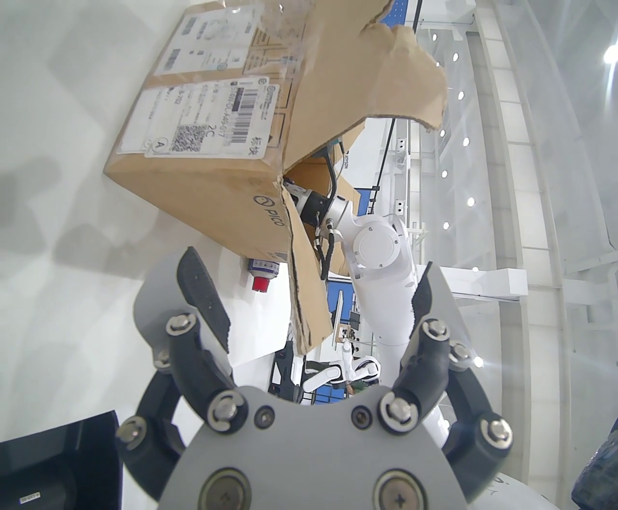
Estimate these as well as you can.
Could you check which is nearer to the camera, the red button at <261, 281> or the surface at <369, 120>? The red button at <261, 281> is closest.
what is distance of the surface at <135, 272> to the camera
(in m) It's about 0.234 metres away.
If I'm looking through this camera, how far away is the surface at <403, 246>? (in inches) I'd estimate 14.0 inches.
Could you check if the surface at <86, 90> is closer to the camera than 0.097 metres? No.
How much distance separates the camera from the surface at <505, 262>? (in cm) The surface at <505, 262> sits about 495.5 centimetres away.
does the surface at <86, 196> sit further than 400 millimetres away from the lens No.
